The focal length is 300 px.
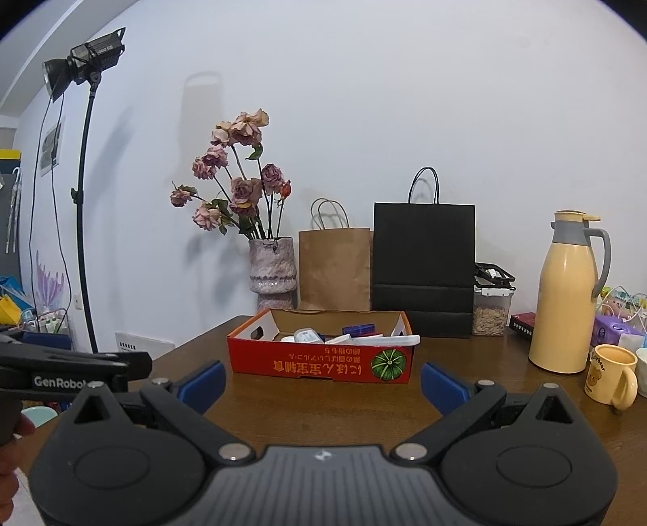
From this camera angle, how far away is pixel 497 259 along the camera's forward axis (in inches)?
29.30

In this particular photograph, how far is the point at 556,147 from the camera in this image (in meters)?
0.621

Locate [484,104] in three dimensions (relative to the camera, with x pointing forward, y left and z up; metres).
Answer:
(0.658, -0.467, 0.548)

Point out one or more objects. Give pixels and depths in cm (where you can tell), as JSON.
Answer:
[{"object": "tall yellow thermos jug", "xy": [564, 300], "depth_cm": 42.9}, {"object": "yellow mug", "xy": [611, 378]}]

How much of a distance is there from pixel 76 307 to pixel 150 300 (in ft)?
2.417

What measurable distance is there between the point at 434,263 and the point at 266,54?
2.926ft

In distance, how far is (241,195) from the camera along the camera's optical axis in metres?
0.673

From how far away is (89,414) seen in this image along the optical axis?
6.2cm

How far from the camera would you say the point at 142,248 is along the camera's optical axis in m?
1.060

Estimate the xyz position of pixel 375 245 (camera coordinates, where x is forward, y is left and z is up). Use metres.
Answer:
(0.722, -0.124, 0.114)

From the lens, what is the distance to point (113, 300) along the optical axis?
3.835ft

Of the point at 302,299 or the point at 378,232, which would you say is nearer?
the point at 378,232

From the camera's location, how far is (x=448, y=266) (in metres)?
0.677

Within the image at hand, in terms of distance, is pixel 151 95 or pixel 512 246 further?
pixel 151 95

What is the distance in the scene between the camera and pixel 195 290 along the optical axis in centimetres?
102.1

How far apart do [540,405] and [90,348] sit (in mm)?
1899

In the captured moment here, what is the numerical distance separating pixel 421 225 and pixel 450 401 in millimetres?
644

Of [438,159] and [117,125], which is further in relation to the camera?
[117,125]
